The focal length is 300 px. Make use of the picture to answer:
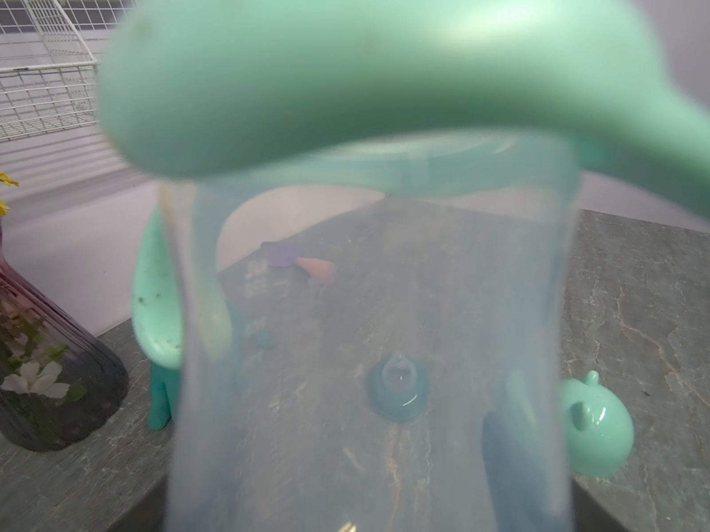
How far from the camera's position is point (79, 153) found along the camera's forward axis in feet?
1.334

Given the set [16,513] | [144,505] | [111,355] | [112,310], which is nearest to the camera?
[144,505]

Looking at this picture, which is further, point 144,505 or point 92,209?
point 92,209

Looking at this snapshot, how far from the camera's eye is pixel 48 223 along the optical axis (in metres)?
0.403

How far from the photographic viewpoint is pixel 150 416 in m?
0.326

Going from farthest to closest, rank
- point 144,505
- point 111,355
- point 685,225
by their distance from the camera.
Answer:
1. point 685,225
2. point 111,355
3. point 144,505

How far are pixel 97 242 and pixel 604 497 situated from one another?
646 mm

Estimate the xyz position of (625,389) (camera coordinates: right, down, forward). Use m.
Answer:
(0.277, 0.119, 0.302)

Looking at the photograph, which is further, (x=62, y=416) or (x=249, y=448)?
(x=62, y=416)

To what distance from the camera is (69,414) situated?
0.307 metres

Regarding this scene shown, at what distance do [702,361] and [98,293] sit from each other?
0.781m

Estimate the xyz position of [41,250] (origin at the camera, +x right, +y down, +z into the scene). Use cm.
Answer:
(-41.8, -2.0, 40.4)

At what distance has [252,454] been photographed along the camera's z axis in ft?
0.365

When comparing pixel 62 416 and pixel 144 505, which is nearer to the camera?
pixel 144 505

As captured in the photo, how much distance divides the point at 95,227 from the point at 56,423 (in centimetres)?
25.3

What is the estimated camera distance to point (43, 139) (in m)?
0.379

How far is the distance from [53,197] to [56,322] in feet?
0.660

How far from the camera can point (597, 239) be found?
51.4cm

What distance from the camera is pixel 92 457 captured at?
1.002 feet

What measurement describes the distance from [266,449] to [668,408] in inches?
14.87

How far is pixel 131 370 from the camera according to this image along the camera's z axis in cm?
38.8

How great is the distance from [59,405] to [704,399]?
24.89 inches

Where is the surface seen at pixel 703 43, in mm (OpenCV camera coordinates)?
(527, -316, 439)
